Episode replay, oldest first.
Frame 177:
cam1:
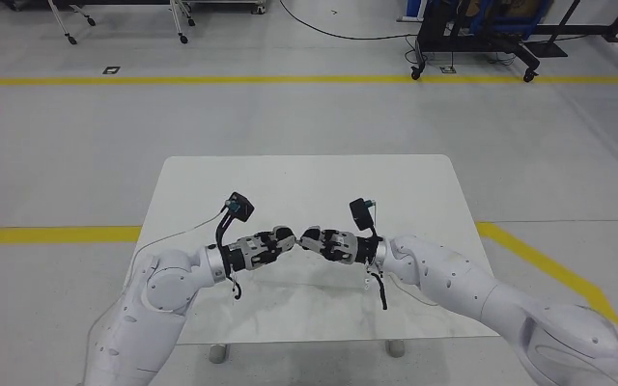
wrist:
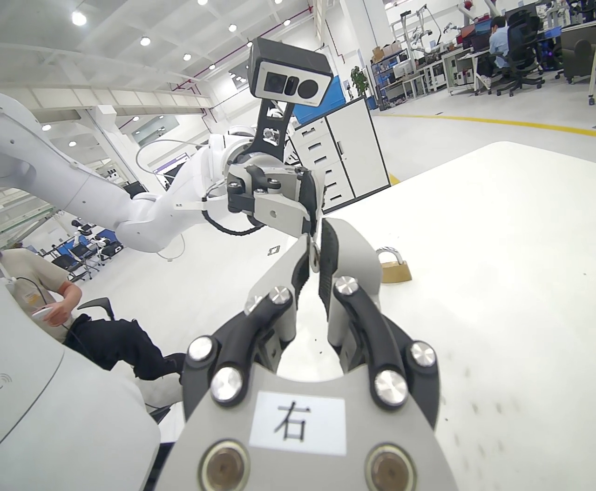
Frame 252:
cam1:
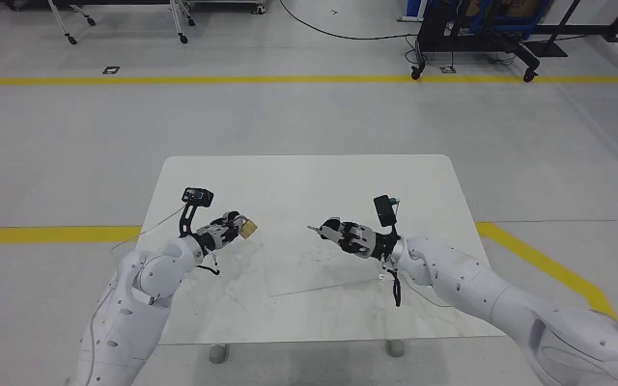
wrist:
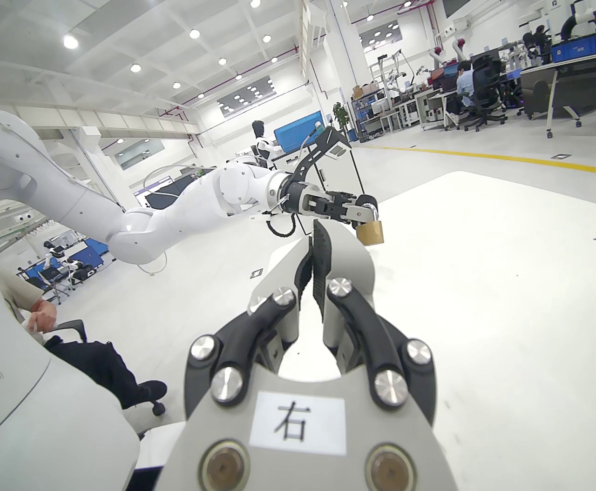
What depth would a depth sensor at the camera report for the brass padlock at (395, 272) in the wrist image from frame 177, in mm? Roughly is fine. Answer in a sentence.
The brass padlock at (395, 272) in the wrist image from frame 177 appears at a camera distance of 316 mm.
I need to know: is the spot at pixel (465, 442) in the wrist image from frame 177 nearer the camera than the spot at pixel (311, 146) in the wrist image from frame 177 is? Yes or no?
yes
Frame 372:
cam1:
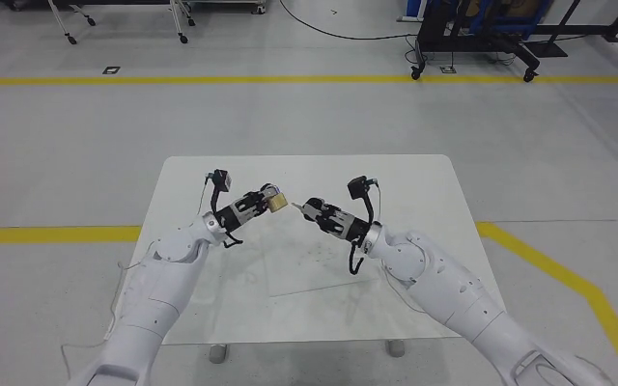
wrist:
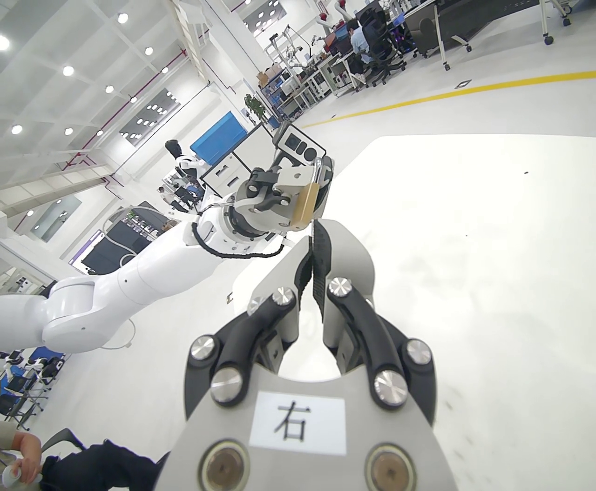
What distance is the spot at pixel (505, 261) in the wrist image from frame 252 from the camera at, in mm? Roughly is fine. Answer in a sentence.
The z-distance from the camera to the spot at pixel (505, 261) in the wrist image from frame 252 is 290 mm.
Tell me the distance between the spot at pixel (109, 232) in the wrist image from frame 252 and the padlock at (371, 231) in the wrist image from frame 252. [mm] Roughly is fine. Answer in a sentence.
The Euclidean distance from the spot at pixel (109, 232) in the wrist image from frame 252 to the padlock at (371, 231) in the wrist image from frame 252 measures 490 mm.
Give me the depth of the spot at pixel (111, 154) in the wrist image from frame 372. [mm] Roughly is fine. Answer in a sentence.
Seen from the camera, the spot at pixel (111, 154) in the wrist image from frame 372 lies at a depth of 5139 mm.
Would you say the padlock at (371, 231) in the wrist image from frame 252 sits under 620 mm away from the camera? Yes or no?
yes
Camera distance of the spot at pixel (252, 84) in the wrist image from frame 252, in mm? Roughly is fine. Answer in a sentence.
Along the camera's viewing axis, the spot at pixel (252, 84) in the wrist image from frame 252 is 5798 mm out.
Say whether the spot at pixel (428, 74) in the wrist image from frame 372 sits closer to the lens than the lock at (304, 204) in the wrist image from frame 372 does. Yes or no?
no
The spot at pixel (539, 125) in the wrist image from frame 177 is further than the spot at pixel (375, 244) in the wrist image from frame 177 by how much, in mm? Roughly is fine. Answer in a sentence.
Behind the spot at pixel (375, 244) in the wrist image from frame 177, at a greater camera distance, sits the spot at pixel (539, 125) in the wrist image from frame 177, by 1431 mm.
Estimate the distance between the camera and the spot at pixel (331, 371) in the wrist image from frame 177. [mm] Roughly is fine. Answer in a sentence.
The camera sees the spot at pixel (331, 371) in the wrist image from frame 177 at a depth of 262 mm.
